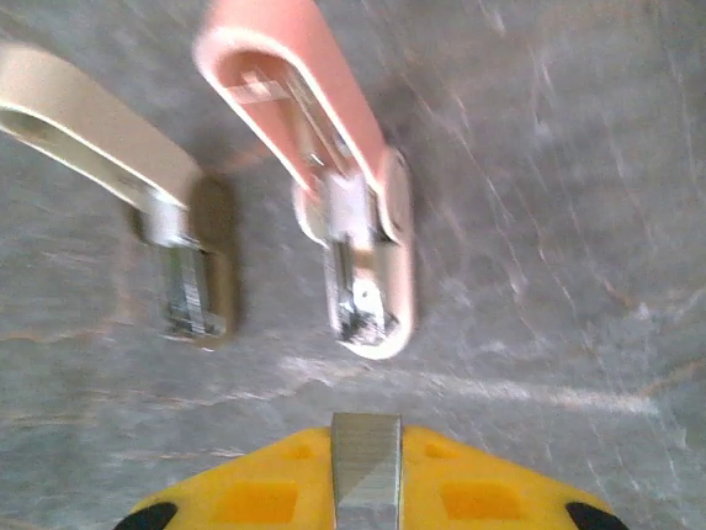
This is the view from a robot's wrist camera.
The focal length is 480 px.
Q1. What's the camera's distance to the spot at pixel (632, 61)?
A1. 123 mm

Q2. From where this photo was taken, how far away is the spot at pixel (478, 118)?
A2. 139 mm

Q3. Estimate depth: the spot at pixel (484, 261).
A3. 147 mm

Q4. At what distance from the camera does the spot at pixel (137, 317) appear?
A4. 204 mm

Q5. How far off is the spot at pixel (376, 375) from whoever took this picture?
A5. 169 mm

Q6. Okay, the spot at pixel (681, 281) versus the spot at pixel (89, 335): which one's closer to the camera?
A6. the spot at pixel (681, 281)

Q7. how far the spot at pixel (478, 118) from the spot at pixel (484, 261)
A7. 43 mm

